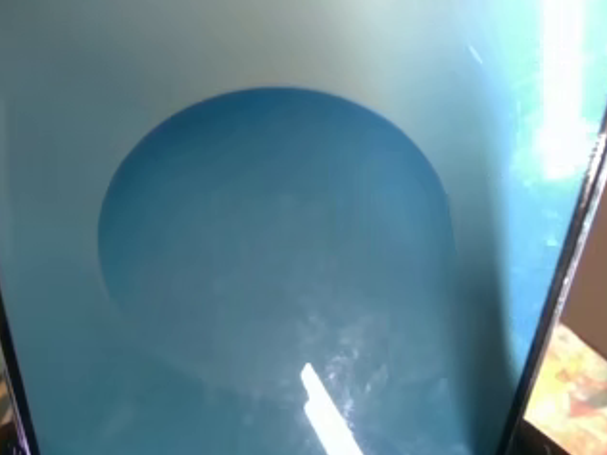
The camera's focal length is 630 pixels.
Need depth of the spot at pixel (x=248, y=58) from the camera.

Around 6.1 centimetres.

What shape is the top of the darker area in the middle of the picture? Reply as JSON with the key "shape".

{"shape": "rounded"}

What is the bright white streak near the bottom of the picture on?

On the shiny blue surface

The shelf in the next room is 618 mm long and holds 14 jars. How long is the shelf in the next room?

618 mm

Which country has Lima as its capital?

Peru

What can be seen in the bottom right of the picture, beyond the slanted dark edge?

It is a patterned surface in orange and cream colours.

